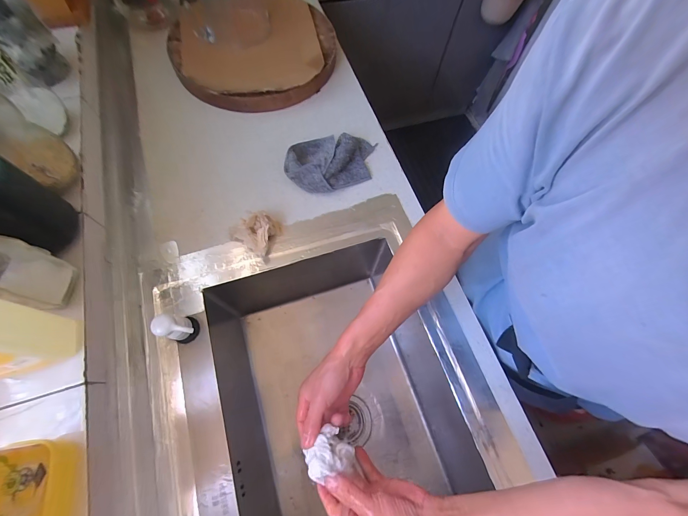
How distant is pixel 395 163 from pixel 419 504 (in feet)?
1.862

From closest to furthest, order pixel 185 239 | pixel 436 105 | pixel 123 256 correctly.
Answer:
pixel 123 256 → pixel 185 239 → pixel 436 105

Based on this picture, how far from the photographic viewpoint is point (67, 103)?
1.661ft

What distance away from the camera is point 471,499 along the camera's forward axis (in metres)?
0.323

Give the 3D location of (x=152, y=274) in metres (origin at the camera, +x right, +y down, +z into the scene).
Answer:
(-0.336, 0.029, 0.529)

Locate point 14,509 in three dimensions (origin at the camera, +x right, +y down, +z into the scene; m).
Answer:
(-0.282, 0.216, 0.259)

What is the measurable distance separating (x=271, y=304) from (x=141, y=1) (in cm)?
77.5

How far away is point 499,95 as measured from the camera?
1.416 meters

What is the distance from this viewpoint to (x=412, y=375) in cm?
67.0

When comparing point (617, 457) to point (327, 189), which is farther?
point (617, 457)

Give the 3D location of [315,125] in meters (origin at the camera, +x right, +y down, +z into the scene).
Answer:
(-0.064, -0.302, 0.687)

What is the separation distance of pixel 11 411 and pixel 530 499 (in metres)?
0.570

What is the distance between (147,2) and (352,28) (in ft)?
2.026

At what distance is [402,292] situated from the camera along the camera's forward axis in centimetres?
39.6

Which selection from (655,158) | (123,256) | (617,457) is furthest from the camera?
(617,457)

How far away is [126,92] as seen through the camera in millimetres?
679

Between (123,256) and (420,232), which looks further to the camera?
(123,256)

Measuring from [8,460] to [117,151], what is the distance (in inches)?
20.12

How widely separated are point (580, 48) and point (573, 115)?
0.112ft

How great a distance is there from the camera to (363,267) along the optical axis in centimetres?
71.6

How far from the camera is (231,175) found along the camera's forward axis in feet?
2.076

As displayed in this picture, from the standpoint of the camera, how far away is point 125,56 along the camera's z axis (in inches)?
28.60

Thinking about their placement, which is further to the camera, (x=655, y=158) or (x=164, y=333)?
(x=164, y=333)
